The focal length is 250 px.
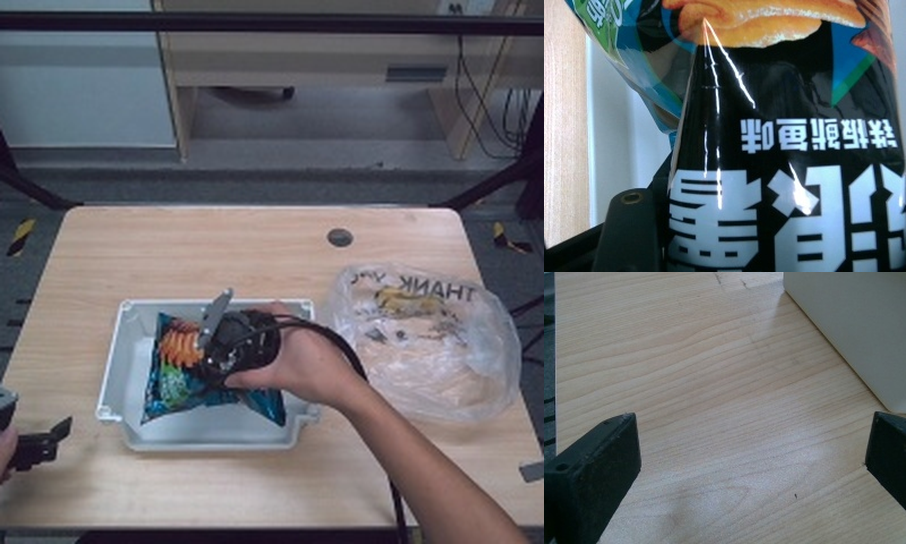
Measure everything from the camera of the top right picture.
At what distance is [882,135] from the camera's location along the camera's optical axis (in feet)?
0.201

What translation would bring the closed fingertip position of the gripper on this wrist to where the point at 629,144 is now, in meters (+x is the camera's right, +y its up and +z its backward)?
(-0.091, 0.000, -0.083)

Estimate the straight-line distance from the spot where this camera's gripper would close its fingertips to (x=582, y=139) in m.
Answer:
0.148

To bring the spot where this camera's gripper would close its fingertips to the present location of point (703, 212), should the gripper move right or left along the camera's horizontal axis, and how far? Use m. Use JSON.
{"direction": "left", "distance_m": 0.024}

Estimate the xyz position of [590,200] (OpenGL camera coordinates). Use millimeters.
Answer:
(-83, -40, -160)

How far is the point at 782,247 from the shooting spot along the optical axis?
5.9cm

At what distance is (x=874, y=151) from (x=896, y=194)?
0.043ft

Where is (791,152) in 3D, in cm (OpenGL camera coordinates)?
(1.6, -0.4, -6.0)

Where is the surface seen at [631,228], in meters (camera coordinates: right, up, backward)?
(-0.024, -0.024, -0.065)

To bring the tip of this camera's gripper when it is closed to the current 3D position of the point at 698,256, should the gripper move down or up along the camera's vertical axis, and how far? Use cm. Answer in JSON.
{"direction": "down", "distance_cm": 2.4}

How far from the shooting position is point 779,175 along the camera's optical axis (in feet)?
0.196

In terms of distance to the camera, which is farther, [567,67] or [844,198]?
[567,67]

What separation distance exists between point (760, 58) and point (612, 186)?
0.497ft

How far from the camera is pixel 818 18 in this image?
6.2 cm

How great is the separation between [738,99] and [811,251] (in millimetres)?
41

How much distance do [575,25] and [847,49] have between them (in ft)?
0.716

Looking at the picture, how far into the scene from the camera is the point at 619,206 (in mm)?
74

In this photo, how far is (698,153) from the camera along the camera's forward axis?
0.063 meters

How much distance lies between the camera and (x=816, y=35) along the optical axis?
0.204ft

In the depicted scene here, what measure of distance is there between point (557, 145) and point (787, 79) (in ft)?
0.617

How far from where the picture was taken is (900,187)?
6.1 centimetres

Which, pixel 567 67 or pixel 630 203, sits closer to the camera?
pixel 630 203

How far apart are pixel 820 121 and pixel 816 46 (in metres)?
0.020

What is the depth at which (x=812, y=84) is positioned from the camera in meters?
0.061
